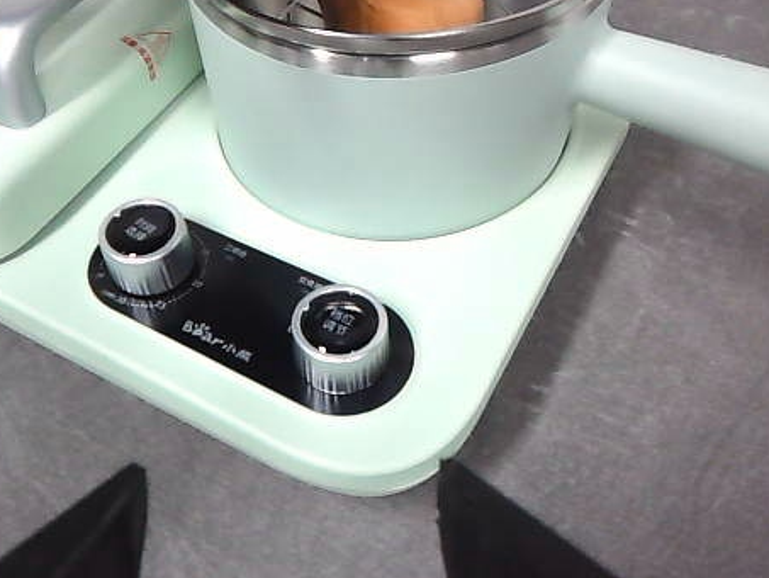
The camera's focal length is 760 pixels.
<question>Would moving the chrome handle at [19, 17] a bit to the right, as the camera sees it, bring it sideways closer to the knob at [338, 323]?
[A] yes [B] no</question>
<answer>A</answer>
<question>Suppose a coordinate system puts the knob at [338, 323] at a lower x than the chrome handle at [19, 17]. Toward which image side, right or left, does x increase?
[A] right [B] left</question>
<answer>B</answer>
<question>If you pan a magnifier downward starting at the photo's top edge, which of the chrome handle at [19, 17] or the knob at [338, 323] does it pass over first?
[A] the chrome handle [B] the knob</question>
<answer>A</answer>
